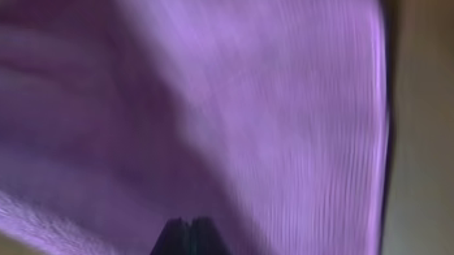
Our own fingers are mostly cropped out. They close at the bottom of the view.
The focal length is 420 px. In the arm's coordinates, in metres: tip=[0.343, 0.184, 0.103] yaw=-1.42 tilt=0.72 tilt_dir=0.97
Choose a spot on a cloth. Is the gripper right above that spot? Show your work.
Cloth: at (150, 90)
Spot straight below the gripper: (318, 182)
Gap right in the picture ≈ -0.093 m
Gap up in the picture ≈ 0.043 m
Picture right, in the arm's axes = (cos(yaw), sin(yaw)) = (cos(-1.42), sin(-1.42)) = (0.150, -0.989)
Picture up, in the arm's axes = (-sin(yaw), cos(yaw)) = (0.989, 0.150)
Move = gap right × picture right + gap up × picture up = -0.093 × (0.150, -0.989) + 0.043 × (0.989, 0.150) = (0.029, 0.098) m
Goal = tip + move = (0.343, 0.184) + (0.029, 0.098) = (0.372, 0.282) m
Length of the move = √(0.029² + 0.098²) = 0.102 m
Lined up (within 0.02 m)? 0.102 ≥ 0.02, so no
